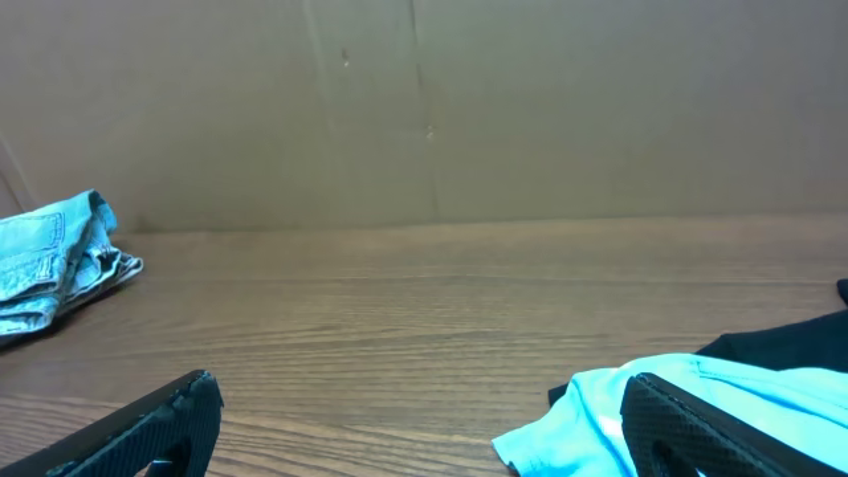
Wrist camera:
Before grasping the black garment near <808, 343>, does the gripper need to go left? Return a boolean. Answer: False
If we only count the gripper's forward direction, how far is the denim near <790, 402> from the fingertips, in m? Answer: ~0.137 metres
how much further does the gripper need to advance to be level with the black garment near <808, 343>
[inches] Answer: ~7.5 inches
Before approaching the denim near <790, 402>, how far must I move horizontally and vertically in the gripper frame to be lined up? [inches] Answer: Right by 9.4 inches / down by 5.6 inches
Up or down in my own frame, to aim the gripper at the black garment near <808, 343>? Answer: Down
